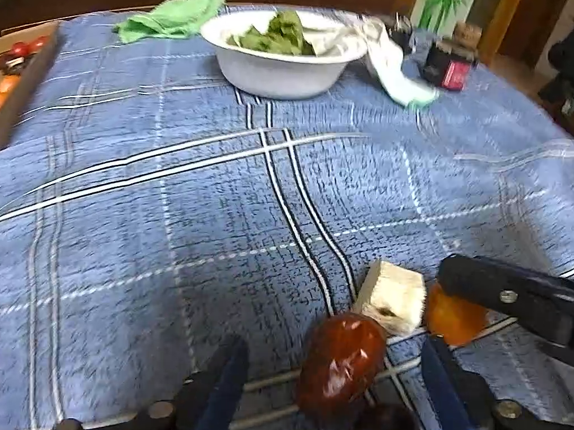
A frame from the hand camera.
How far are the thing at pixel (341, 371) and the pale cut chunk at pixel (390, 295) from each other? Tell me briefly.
Roughly 4.0 centimeters.
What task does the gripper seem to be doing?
Picking up small food items
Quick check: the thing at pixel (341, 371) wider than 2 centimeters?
Yes.
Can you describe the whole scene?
A dark gripper hovers over a table covered with a blue cloth patterned with white and dark lines. Close to its fingers are a shiny reddish-brown item, a pale cube-like chunk and an orange item. Farther back are a white bowl holding green leaves, a green cloth, some small jars and, at the left, part of a tray with red and orange items.
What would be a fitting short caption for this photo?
Robot gripper reaching for food on a table
